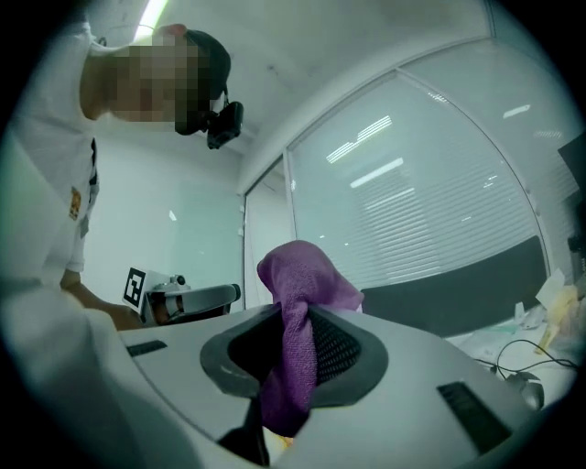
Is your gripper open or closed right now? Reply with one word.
Closed
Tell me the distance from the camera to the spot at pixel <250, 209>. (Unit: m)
1.85 m
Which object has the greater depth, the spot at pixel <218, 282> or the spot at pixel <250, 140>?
the spot at pixel <250, 140>
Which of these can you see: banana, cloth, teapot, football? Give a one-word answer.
Cloth
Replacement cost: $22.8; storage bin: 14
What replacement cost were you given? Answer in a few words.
22.8 dollars
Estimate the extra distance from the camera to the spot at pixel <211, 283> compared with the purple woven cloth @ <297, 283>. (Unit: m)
1.26 m
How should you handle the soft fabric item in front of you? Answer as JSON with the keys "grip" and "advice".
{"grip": "gentle but firm", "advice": "Keep hold of the bunched fabric, move slowly, and don't let the hanging end snag."}
